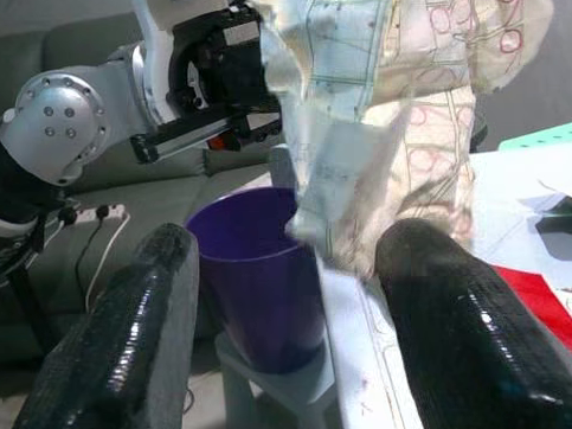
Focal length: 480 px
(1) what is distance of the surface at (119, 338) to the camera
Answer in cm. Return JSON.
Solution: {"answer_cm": 6.2}
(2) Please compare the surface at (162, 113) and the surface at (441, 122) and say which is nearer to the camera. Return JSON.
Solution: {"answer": "surface at (441, 122)"}
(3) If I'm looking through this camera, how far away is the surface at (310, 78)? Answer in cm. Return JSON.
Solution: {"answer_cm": 10.8}
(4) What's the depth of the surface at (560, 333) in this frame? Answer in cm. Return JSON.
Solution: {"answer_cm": 32.0}
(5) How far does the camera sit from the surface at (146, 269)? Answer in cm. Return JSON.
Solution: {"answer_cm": 7.6}
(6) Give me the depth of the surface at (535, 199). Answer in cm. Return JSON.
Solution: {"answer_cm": 50.4}
